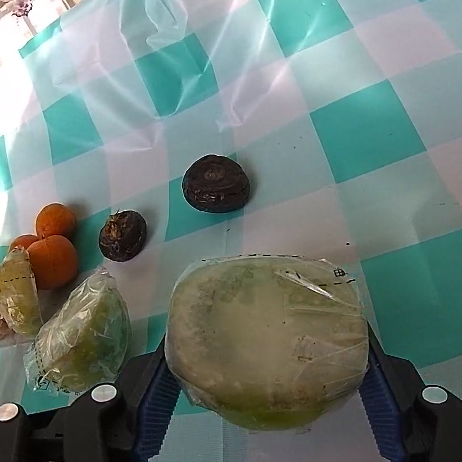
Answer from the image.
Query: False or true: from the camera, it is false that the dark fruit at pixel [215, 181] is left of the orange at pixel [53, 255]? Answer in JSON.
Result: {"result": "true"}
Query: Would sliding the orange at pixel [53, 255] leftward in the image start closing the horizontal gap to the dark fruit at pixel [215, 181]? Answer in JSON.
Result: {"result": "no"}
Query: A scanner reads this picture one horizontal line at a time, beginning with the bottom line. Which of the orange at pixel [53, 255] or the dark fruit at pixel [215, 181] does it reach first? Answer in JSON.
Result: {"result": "the orange"}
Query: Tearing strips off a print of this image starting at its top, which of the orange at pixel [53, 255] or the dark fruit at pixel [215, 181] is torn away first? Answer in JSON.
Result: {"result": "the dark fruit"}
